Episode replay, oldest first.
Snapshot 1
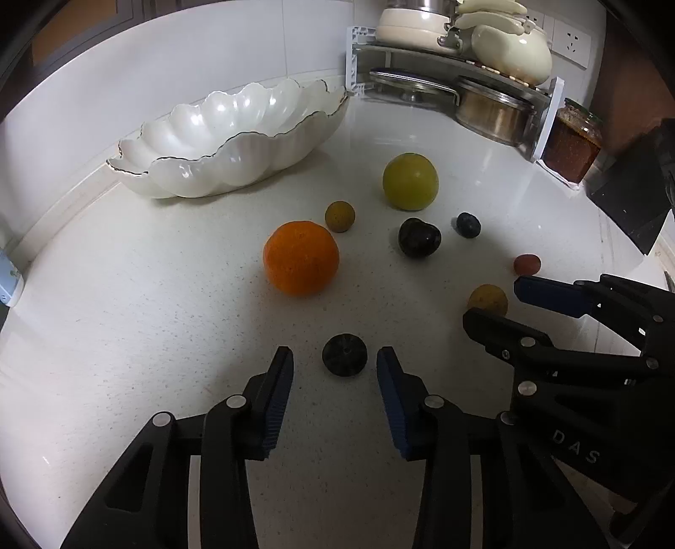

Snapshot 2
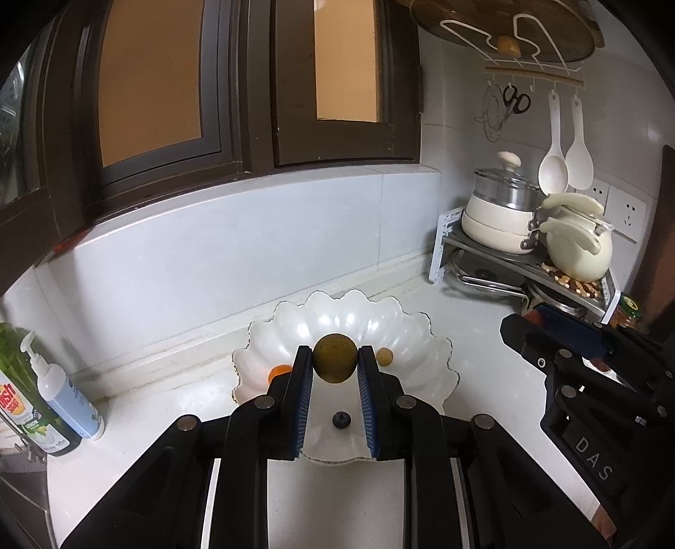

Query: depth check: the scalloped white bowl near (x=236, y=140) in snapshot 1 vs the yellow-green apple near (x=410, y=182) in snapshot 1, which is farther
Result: yellow-green apple
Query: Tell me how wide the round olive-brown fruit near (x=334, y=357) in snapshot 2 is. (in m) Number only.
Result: 0.02
